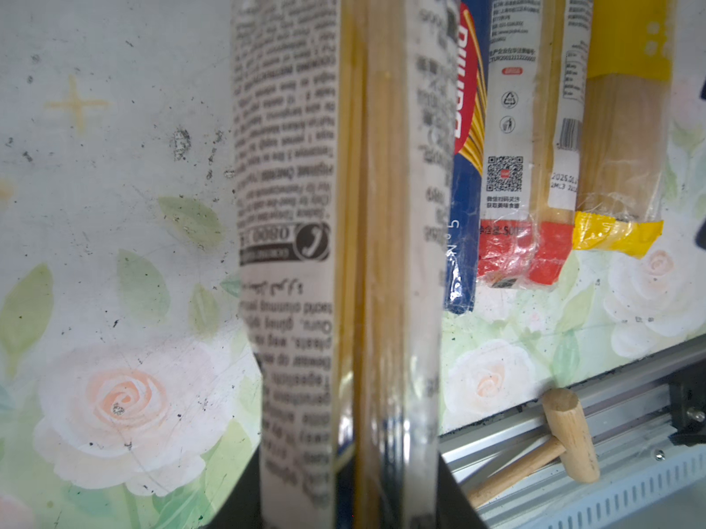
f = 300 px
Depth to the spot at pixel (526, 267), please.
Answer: Roughly 0.221 m.
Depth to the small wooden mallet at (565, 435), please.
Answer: Roughly 0.258 m.
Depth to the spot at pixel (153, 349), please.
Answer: Roughly 0.195 m.
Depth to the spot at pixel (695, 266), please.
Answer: Roughly 0.297 m.
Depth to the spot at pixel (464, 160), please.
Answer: Roughly 0.186 m.
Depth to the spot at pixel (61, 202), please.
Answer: Roughly 0.175 m.
